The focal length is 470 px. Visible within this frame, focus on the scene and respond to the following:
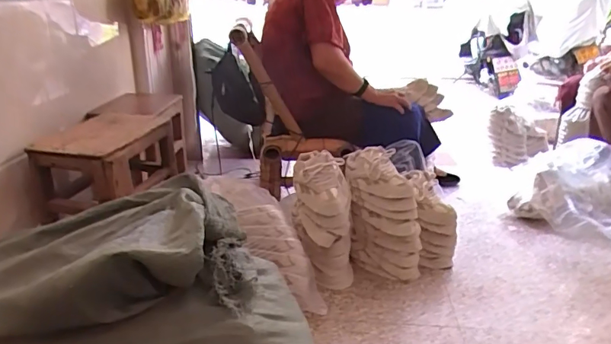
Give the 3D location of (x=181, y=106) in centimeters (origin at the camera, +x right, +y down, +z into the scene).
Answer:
(-43.5, -23.2, 165.0)

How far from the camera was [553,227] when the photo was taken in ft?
5.716

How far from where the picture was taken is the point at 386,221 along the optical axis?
1.402 m

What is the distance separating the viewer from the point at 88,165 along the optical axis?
1.107 meters

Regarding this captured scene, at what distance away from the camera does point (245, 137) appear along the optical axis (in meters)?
1.848

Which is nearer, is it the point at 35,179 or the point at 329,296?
the point at 35,179

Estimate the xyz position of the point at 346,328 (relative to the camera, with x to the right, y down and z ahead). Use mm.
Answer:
(107, 410, 1230)

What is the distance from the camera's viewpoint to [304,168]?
1288mm

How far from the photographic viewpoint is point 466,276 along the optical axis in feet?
4.828

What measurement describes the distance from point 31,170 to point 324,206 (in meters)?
0.736

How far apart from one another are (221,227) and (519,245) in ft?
4.043

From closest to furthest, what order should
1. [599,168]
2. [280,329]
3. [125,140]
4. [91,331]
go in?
1. [91,331]
2. [280,329]
3. [125,140]
4. [599,168]

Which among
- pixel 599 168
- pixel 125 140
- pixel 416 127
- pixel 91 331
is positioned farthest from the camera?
pixel 599 168

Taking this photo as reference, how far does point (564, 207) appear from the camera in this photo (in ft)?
5.845

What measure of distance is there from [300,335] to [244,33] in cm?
77.9

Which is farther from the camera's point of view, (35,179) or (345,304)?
(345,304)

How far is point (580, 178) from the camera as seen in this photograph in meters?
1.863

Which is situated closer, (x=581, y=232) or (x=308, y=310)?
(x=308, y=310)

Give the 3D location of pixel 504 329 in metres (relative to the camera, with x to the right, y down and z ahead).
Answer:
(0.531, 0.419, 1.250)

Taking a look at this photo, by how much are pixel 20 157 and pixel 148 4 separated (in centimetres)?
51.5

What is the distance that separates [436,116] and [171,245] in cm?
137.1

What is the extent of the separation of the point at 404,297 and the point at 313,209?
1.250 feet

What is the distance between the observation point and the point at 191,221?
0.741 m
